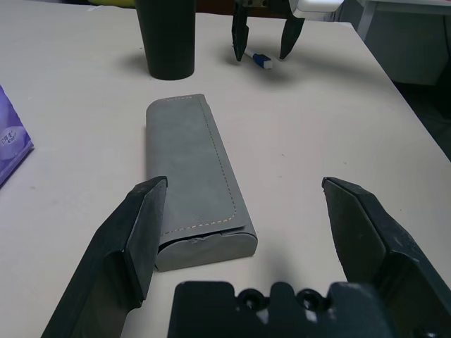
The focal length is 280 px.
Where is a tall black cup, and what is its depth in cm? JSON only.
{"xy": [166, 20], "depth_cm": 30.1}
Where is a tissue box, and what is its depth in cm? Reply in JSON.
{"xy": [16, 144], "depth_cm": 21.1}
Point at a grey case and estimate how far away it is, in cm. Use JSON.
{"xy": [207, 228], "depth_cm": 14.4}
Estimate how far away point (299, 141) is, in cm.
25.6
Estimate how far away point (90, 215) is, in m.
0.184
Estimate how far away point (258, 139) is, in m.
0.257
